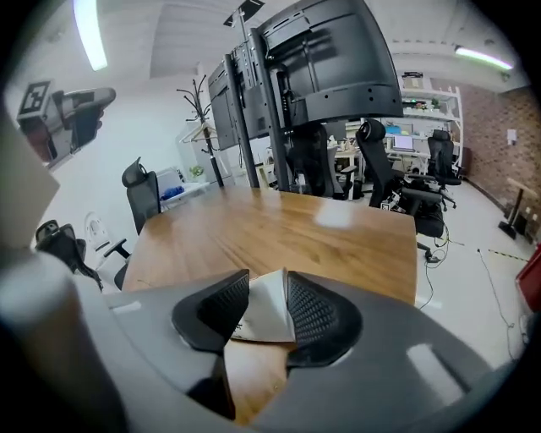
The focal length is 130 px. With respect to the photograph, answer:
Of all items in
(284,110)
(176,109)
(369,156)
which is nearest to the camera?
(284,110)

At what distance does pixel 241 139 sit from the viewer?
56.1 centimetres

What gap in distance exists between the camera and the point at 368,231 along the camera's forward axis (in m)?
0.208

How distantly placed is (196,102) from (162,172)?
673 millimetres

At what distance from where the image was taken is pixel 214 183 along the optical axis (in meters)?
1.574

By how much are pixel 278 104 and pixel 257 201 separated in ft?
1.396

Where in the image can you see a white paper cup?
(263,313)

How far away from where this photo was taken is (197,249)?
0.871ft

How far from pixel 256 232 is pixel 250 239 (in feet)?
0.092

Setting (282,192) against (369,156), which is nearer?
(282,192)

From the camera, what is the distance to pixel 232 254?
0.233m

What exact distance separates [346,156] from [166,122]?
2762 millimetres

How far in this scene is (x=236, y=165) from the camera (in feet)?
7.175

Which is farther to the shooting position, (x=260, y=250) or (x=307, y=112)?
(x=307, y=112)

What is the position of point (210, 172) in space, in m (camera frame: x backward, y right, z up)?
(-1.508, -0.771, 0.512)

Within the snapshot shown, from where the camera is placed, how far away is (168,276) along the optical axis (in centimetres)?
19.7

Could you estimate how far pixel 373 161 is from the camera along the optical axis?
0.667m

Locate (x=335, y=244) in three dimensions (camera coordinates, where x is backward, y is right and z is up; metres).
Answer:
(-0.204, 0.113, -0.057)
